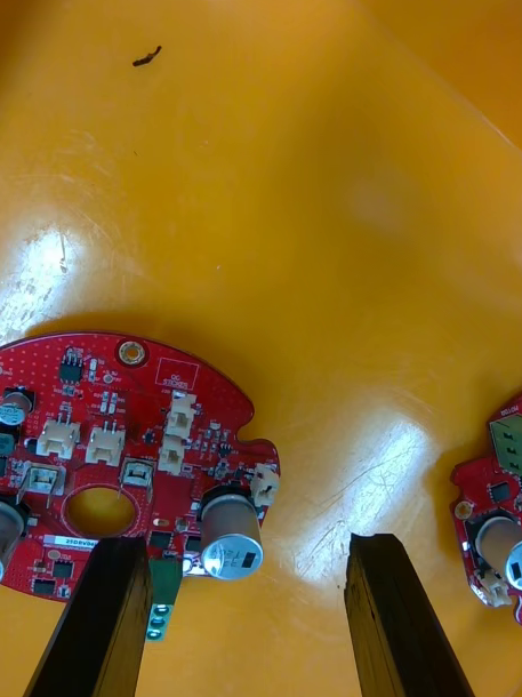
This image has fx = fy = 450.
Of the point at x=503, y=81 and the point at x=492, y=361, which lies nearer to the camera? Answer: The point at x=503, y=81
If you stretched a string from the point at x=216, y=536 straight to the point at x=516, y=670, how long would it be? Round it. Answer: 15 centimeters
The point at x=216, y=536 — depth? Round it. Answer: 11 centimeters
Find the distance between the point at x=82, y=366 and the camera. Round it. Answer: 11 centimeters
